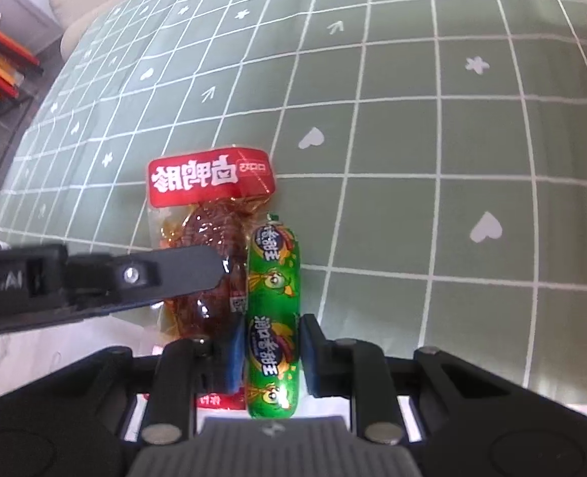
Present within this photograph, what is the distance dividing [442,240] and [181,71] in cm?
25.4

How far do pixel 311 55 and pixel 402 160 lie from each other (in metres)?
0.108

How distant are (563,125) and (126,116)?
329 millimetres

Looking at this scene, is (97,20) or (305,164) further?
(97,20)

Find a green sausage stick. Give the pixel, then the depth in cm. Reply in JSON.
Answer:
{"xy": [274, 278], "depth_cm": 13.4}

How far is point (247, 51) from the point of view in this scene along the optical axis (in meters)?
0.264

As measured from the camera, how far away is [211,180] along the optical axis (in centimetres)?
17.5

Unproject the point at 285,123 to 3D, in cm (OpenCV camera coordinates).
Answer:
(-0.4, -6.9, 22.0)

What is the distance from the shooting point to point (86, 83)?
1.263 ft

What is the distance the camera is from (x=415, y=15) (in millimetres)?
211

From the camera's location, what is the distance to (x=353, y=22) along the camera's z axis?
0.755ft

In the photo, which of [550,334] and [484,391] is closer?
[484,391]

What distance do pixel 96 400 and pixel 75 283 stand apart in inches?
1.71

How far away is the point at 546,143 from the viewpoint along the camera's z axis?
0.149 meters

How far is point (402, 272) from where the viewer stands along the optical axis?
0.160 m

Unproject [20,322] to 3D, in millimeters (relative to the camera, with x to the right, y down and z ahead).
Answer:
(-75, 23, 83)

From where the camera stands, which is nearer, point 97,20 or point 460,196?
point 460,196

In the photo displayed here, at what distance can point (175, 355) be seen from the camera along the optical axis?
0.082m
